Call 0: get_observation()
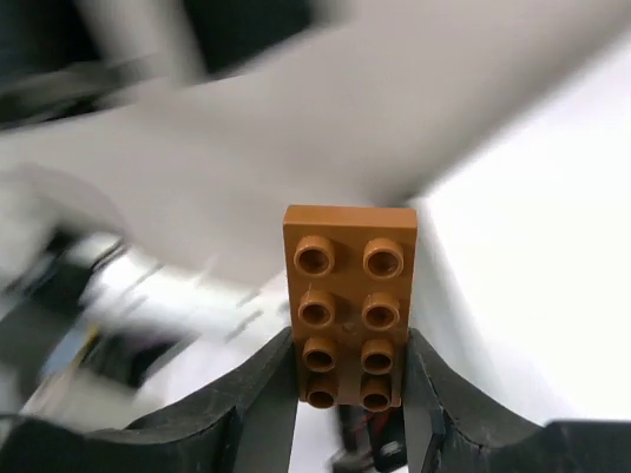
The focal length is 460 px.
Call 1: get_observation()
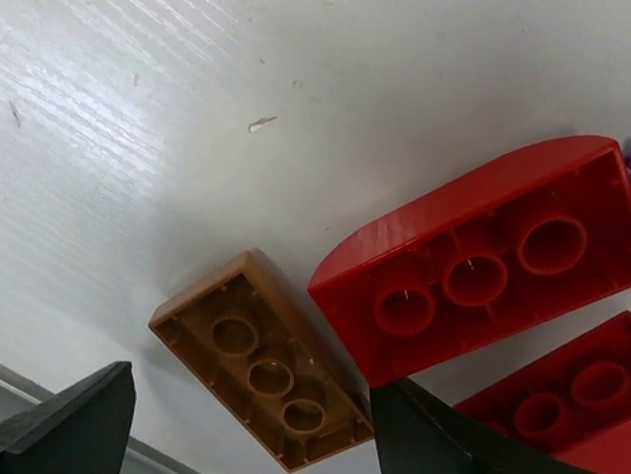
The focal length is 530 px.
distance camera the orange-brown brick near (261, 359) 13.9cm.
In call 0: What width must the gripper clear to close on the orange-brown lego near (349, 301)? 3.1cm.
